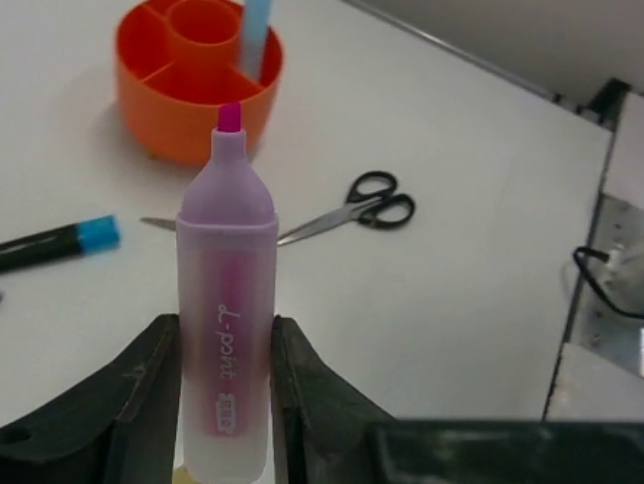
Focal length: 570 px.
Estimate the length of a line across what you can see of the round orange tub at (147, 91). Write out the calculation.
Physical span ≈ 14.4 cm
Edge pixels: (117, 79), (280, 79)
Span in the image = 280 - 117 = 163 px
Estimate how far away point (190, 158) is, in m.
0.51
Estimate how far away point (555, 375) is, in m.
0.49
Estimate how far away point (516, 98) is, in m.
0.67
